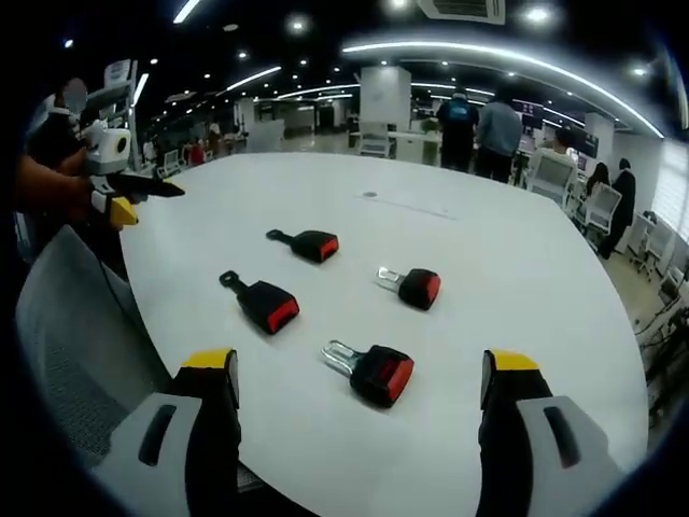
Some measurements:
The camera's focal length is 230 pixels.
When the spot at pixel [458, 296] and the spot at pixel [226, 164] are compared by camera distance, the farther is the spot at pixel [226, 164].
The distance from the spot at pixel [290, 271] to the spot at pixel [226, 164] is 50.5 in.
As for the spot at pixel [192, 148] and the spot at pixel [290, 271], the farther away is the spot at pixel [192, 148].
